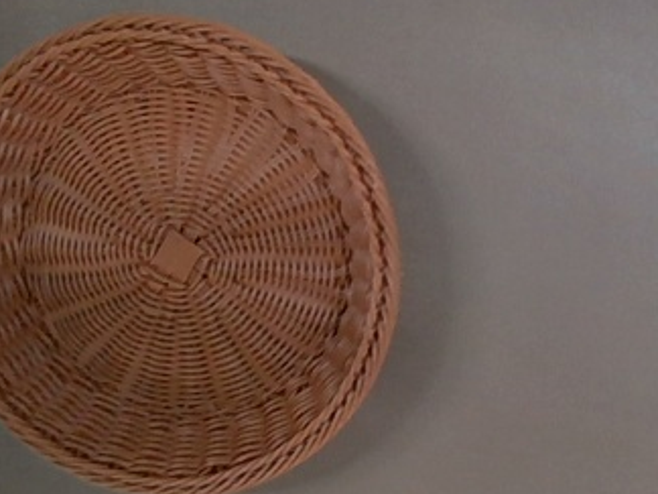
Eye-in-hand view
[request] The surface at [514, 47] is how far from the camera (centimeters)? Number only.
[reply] 48.5
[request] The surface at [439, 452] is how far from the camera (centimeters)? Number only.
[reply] 53.0
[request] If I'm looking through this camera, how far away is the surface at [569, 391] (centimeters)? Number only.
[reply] 50.8
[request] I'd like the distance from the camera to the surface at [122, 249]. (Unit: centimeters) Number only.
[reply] 53.8
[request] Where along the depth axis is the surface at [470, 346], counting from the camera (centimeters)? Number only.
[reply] 51.6
